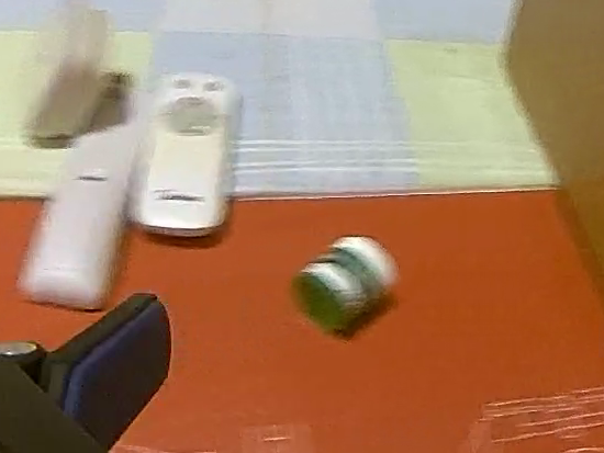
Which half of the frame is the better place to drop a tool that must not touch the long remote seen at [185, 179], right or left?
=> right
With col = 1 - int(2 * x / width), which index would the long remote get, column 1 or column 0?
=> column 1
